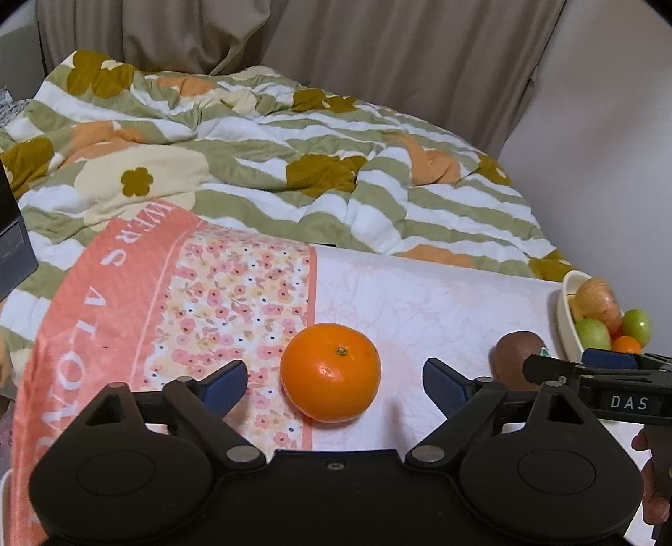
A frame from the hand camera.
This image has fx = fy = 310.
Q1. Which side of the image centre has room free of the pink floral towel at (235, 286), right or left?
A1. Right

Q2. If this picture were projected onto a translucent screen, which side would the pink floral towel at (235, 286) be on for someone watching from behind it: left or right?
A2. Right

